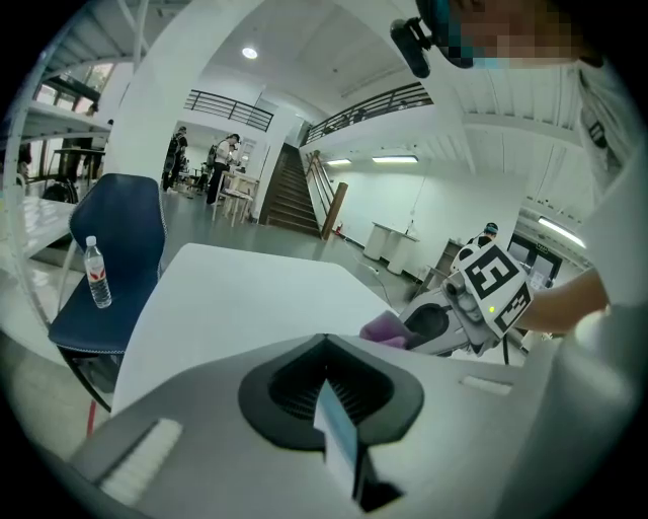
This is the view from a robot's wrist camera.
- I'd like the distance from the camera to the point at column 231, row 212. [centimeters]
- 243.5cm.
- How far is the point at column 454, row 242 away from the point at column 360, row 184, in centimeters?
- 274.7cm.
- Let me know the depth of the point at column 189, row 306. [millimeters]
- 205mm.
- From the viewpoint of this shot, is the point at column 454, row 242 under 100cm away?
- No.
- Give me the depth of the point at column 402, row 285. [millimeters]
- 2258mm.
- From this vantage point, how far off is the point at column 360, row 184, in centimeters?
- 387.5cm.
